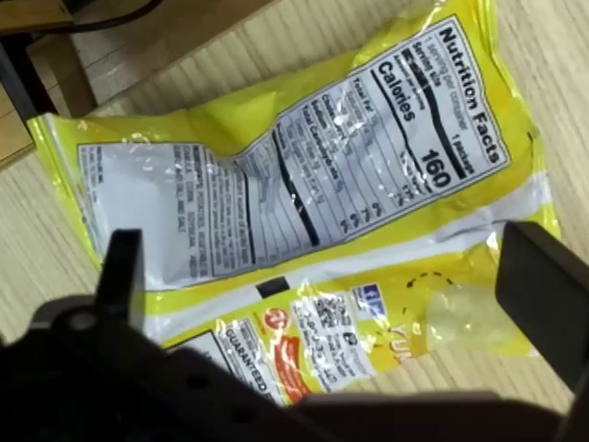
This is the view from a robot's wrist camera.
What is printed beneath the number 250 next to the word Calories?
The number next to Calories is 160, not 250.
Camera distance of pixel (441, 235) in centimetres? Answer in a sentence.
The estimated depth of pixel (441, 235) from the camera is 21 cm.
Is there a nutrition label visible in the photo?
Yes, there is.
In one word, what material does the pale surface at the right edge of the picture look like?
Wood
